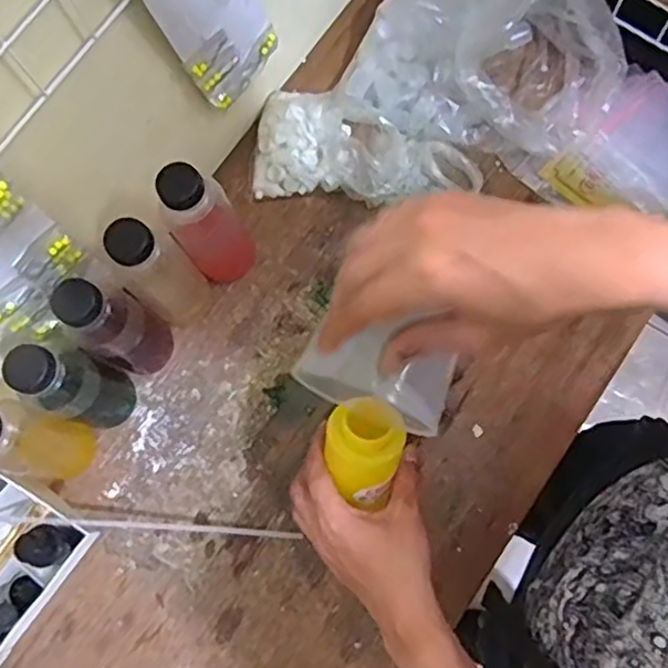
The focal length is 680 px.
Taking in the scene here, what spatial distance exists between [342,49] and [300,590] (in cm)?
62.6

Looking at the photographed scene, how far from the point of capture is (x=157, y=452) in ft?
2.39

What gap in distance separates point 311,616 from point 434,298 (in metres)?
0.46

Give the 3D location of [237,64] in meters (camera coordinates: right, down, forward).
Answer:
(-0.095, -0.264, 0.666)

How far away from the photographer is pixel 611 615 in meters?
0.39

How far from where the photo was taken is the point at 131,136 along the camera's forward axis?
0.67 metres

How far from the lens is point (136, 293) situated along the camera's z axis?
658 millimetres

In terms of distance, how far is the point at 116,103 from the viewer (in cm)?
64.9

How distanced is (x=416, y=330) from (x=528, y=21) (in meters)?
0.57

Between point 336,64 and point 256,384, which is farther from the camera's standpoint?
point 336,64

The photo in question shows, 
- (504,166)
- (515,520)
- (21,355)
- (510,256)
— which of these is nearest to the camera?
(510,256)

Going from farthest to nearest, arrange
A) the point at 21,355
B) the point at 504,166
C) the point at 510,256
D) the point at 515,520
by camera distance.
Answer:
the point at 504,166
the point at 515,520
the point at 21,355
the point at 510,256

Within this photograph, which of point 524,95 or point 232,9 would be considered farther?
point 524,95

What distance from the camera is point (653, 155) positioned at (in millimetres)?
759

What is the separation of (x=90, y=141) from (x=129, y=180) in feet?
0.18

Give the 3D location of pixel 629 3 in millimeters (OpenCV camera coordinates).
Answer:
(339, -379, 780)

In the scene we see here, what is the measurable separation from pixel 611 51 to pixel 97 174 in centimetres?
54.6

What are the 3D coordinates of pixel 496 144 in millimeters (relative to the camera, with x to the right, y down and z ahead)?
(181, -212, 758)

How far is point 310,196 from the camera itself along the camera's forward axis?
78.4 cm

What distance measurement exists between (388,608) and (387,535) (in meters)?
0.05

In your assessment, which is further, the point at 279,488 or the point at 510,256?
the point at 279,488

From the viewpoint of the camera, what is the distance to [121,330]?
624 mm

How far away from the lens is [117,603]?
2.285 ft
